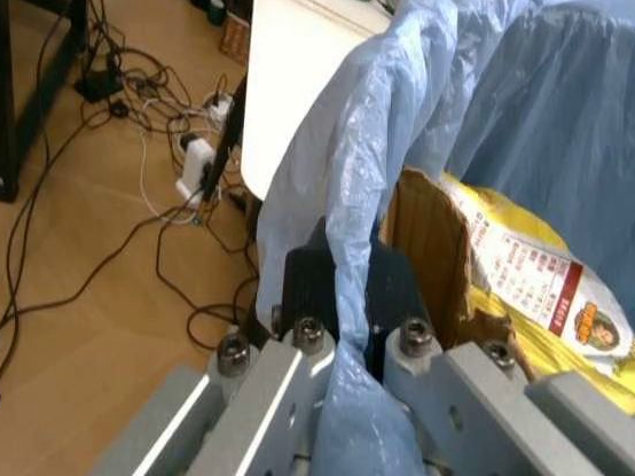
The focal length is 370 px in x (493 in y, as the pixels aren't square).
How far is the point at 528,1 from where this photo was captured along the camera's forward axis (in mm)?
170

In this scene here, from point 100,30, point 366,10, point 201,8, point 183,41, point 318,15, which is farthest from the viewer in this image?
point 201,8

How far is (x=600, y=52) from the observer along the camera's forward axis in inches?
6.87

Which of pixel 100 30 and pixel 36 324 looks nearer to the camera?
pixel 36 324

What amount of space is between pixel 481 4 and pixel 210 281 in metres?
1.15

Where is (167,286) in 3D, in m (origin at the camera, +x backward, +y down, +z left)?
(-1.137, 0.112, 0.460)

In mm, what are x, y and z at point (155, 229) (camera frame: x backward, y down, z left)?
(-1226, -20, 538)

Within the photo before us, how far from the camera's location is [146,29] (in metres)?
1.86

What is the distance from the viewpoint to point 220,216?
139.5 centimetres

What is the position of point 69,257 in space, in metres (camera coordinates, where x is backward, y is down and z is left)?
(-1.042, 0.042, 0.706)

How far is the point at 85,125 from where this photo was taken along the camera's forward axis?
1.33 meters

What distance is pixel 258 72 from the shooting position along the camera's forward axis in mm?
411

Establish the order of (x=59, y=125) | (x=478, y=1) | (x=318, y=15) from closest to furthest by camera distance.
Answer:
(x=478, y=1) < (x=318, y=15) < (x=59, y=125)

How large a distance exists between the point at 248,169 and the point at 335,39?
1.061 feet

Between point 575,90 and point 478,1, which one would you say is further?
point 575,90

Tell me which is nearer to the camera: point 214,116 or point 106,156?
point 106,156

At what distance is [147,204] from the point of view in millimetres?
1267

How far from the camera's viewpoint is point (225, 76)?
6.381 ft

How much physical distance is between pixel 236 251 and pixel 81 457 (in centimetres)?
66.2

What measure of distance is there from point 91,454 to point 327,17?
84.1cm

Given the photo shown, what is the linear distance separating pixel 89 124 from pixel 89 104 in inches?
3.74

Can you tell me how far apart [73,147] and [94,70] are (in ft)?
1.18

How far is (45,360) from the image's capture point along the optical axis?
0.88 m
